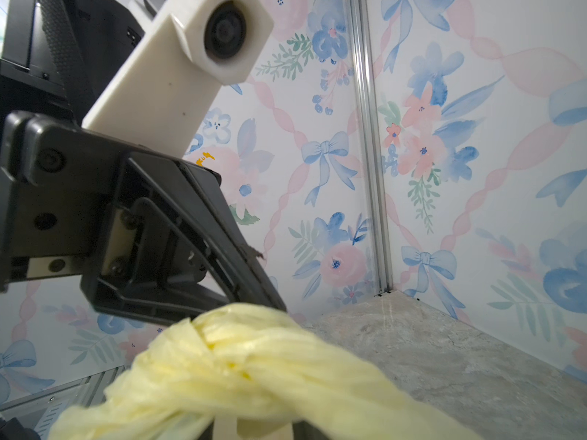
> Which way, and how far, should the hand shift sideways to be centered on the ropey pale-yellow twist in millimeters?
Roughly 20 millimetres to the right for the ropey pale-yellow twist.
